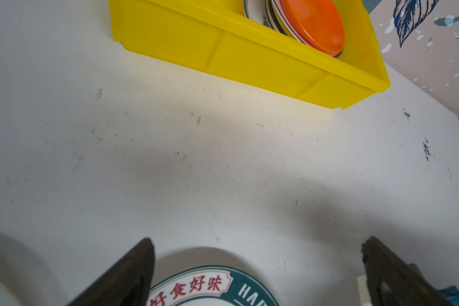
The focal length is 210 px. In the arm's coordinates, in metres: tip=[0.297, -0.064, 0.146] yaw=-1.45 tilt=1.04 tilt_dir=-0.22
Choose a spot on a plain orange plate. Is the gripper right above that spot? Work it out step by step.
Plain orange plate: at (310, 11)
Spot straight below the gripper: (182, 248)
Gap right in the picture ≈ 0.139 m
Gap up in the picture ≈ 0.324 m
Picture right, in the arm's axes = (cos(yaw), sin(yaw)) = (cos(-1.45), sin(-1.45)) = (0.121, -0.993)
Picture up, in the arm's axes = (-sin(yaw), cos(yaw)) = (0.993, 0.121)
Move = gap right × picture right + gap up × picture up = 0.139 × (0.121, -0.993) + 0.324 × (0.993, 0.121) = (0.339, -0.099) m
New position = tip + move = (0.297, -0.064) + (0.339, -0.099) = (0.636, -0.163) m
Length of the move = √(0.339² + (-0.099)²) = 0.353 m
Lined up (within 0.02 m)? 0.353 ≥ 0.02, so no
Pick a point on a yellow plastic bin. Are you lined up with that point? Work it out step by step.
Yellow plastic bin: at (182, 11)
Spot straight below the gripper: (182, 248)
Gap right in the picture ≈ -0.049 m
Gap up in the picture ≈ 0.169 m
Picture right, in the arm's axes = (cos(yaw), sin(yaw)) = (cos(-1.45), sin(-1.45)) = (0.121, -0.993)
Picture up, in the arm's axes = (-sin(yaw), cos(yaw)) = (0.993, 0.121)
Move = gap right × picture right + gap up × picture up = -0.049 × (0.121, -0.993) + 0.169 × (0.993, 0.121) = (0.162, 0.069) m
New position = tip + move = (0.297, -0.064) + (0.162, 0.069) = (0.459, 0.005) m
Length of the move = √(0.162² + 0.069²) = 0.176 m
Lined up (within 0.02 m)? 0.176 ≥ 0.02, so no
